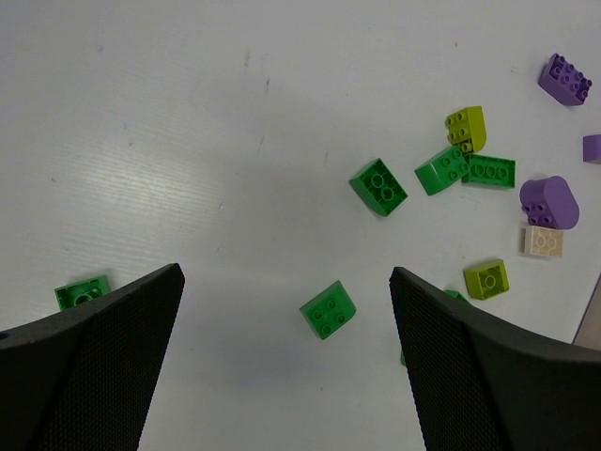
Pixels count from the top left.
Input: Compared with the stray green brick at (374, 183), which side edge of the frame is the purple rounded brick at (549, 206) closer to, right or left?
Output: right
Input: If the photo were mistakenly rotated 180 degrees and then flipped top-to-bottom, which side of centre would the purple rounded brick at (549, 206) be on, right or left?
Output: left
